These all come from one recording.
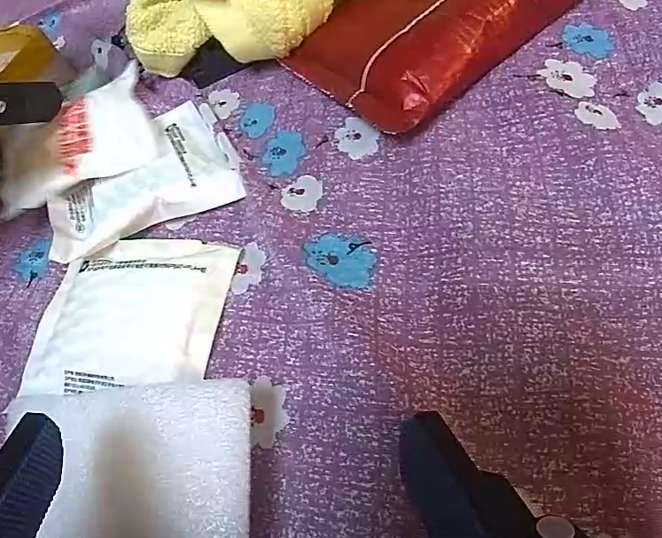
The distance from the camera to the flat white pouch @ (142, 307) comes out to 168 millimeters.
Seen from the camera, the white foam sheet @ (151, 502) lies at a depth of 118 millimeters.
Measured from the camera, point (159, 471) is 121 millimeters away.
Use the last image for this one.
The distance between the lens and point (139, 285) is 172 millimeters.
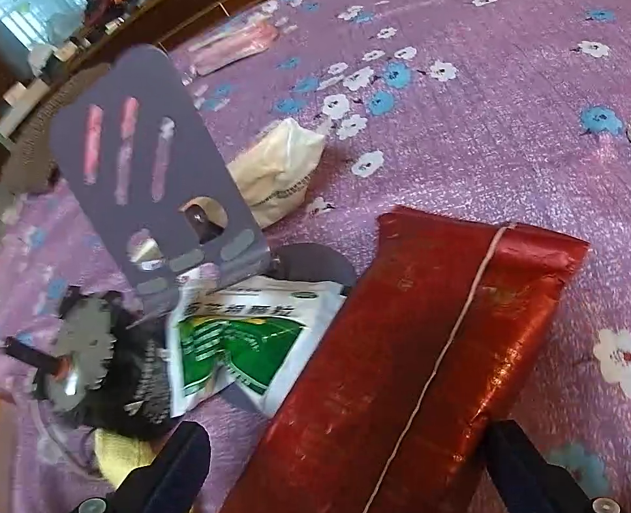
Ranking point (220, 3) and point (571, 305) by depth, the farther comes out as point (220, 3).
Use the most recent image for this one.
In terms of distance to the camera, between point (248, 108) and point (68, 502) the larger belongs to point (248, 108).
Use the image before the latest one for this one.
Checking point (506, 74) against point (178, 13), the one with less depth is point (506, 74).
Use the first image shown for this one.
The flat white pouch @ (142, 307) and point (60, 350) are 34 millimeters apart.
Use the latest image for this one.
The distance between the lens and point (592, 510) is 54 millimeters.
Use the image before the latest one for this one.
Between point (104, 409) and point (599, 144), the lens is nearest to point (104, 409).
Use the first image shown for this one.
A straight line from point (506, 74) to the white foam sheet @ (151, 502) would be 174 millimeters long.
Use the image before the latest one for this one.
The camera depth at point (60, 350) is 167 millimeters.
